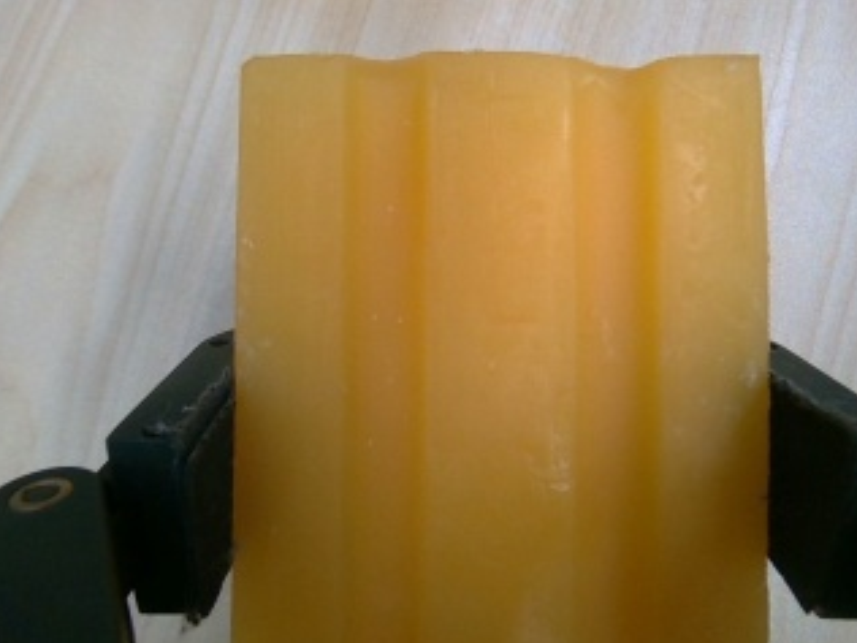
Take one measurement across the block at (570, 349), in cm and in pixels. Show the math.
Real size ≈ 6.6 cm
Edges: (237, 349), (766, 349)
Size in the image = 766 - 237 = 529 px
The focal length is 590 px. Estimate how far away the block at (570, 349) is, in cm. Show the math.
Depth = focal length * real size / size in the image = 590 * 6.6 / 529 = 7.4 cm
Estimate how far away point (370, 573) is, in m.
0.072
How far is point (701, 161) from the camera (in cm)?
7.2
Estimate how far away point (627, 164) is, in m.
0.073
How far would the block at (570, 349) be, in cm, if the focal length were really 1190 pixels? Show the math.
Depth = focal length * real size / size in the image = 1190 * 6.6 / 529 = 14.8 cm
